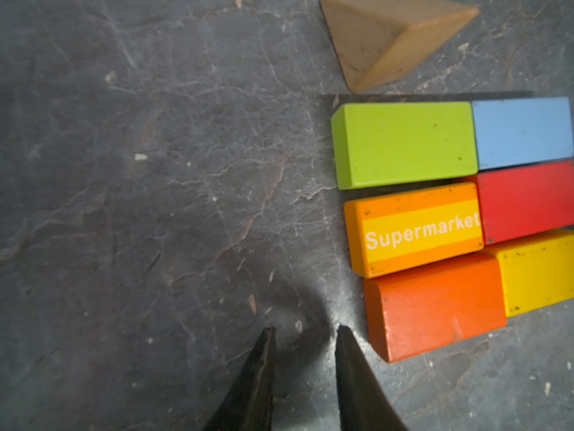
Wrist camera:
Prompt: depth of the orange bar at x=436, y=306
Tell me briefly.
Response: Estimated at 9.6 cm.

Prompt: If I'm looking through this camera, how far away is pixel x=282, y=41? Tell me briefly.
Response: Estimated at 9.9 cm.

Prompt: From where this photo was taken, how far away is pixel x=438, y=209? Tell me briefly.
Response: Somewhere near 9.7 cm.

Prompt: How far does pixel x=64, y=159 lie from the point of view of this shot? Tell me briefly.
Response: The depth is 8.7 cm.

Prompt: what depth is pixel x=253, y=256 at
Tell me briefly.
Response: It's 9.8 cm away.

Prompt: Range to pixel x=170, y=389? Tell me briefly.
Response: The depth is 9.3 cm.

